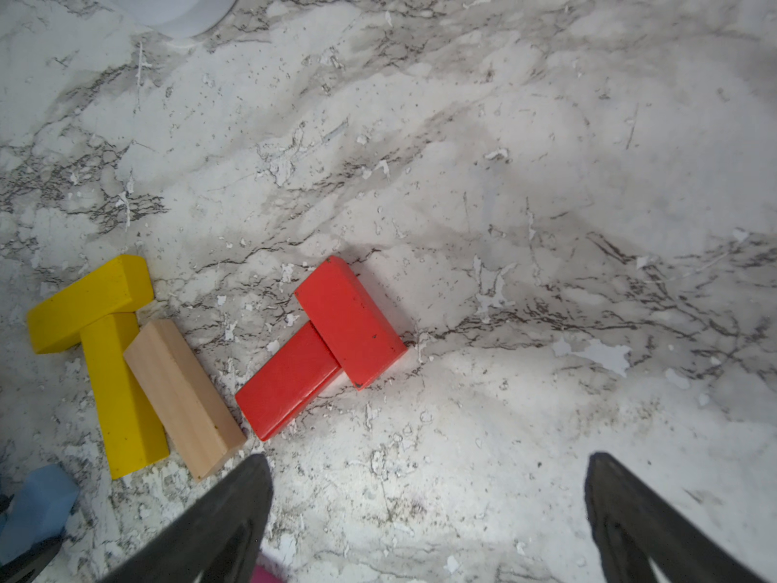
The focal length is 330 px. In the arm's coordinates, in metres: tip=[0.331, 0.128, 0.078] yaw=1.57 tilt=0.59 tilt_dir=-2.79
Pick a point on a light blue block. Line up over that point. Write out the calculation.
Light blue block: at (40, 508)
Going straight down, the gripper lands at: (453, 409)
Gap right in the image ≈ -0.264 m
Gap up in the image ≈ -0.073 m
Image right, in the arm's axes = (cos(yaw), sin(yaw)) = (cos(1.57), sin(1.57)) = (0.001, 1.000)
Image up, in the arm's axes = (-sin(yaw), cos(yaw)) = (-1.000, 0.001)
Move = gap right * image right + gap up * image up = -0.264 * (0.001, 1.000) + (-0.073) * (-1.000, 0.001) = (0.073, -0.264) m
Goal = tip + move = (0.331, 0.128) + (0.073, -0.264) = (0.404, -0.136) m
Length of the move = sqrt(0.073^2 + (-0.264)^2) = 0.274 m
Lined up before the move (within 0.02 m)? 0.274 >= 0.02, so no
